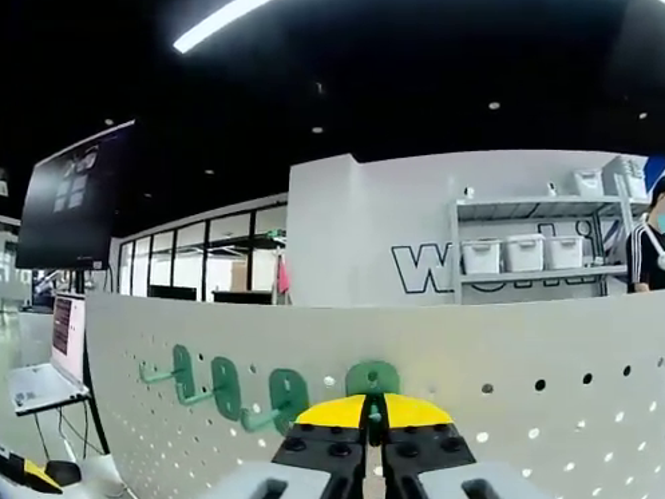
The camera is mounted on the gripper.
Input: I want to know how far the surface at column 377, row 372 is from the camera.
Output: Depth: 12.1 cm.
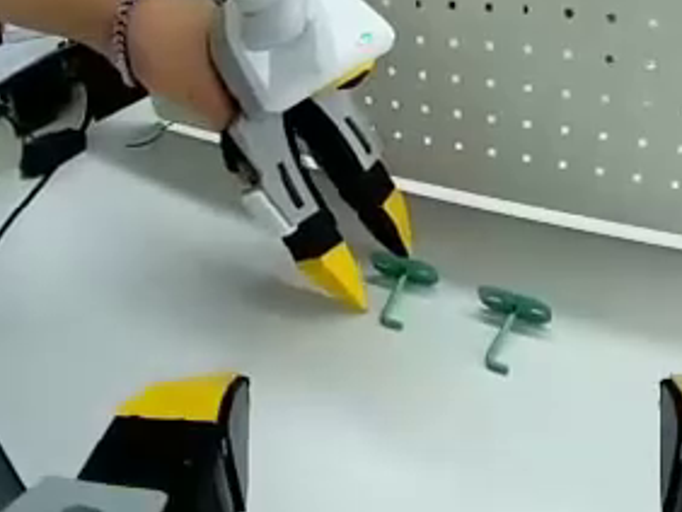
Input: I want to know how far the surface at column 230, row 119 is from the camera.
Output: Depth: 26.0 cm.
